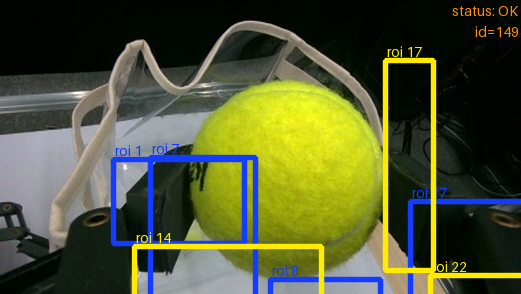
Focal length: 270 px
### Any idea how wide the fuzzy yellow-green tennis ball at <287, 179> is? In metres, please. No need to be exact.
0.06

